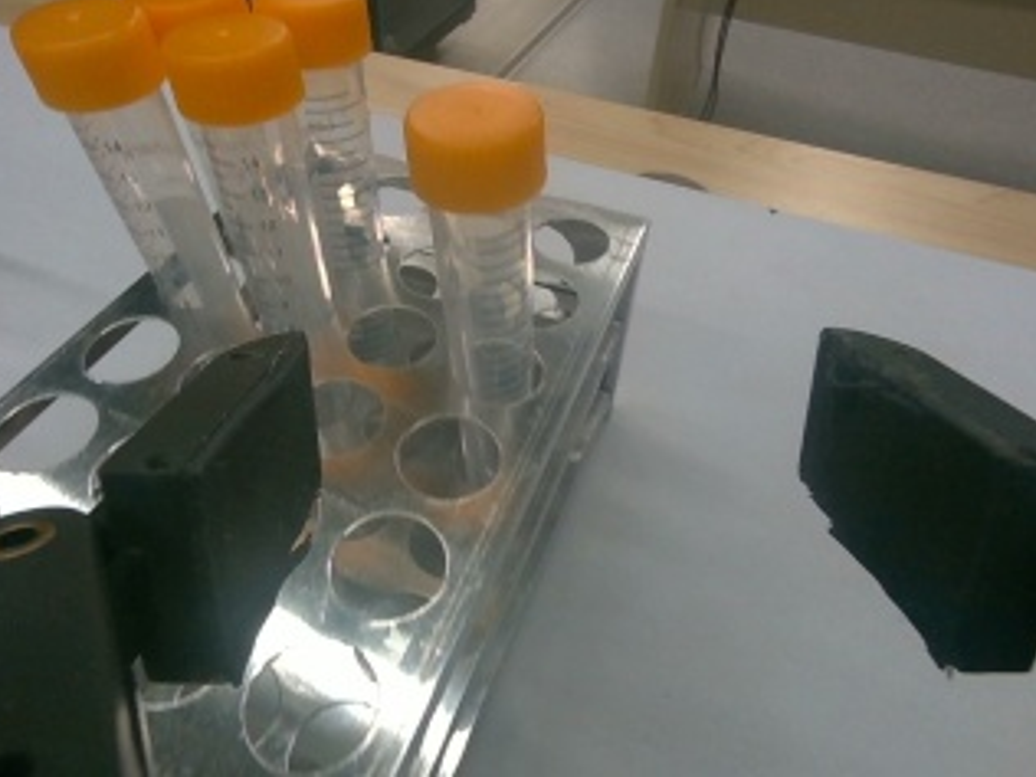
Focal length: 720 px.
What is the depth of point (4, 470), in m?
0.125
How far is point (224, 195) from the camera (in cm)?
13.0
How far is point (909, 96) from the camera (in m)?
1.912
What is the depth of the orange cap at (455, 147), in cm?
10.2
